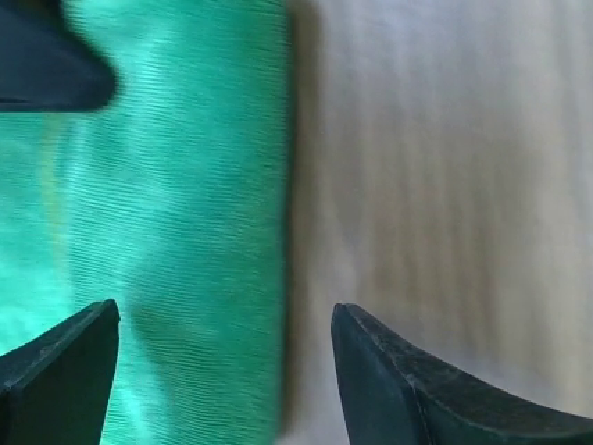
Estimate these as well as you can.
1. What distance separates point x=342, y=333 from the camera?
Roughly 14.1 centimetres
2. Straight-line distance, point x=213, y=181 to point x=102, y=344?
Roughly 5.3 centimetres
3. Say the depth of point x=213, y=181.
Roughly 15.1 centimetres
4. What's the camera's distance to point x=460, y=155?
Roughly 14.8 centimetres
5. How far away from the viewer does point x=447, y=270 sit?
Roughly 15.5 centimetres
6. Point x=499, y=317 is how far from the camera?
Roughly 15.2 centimetres
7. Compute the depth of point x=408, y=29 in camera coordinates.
Roughly 14.8 centimetres
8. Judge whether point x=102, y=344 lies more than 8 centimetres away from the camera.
Yes
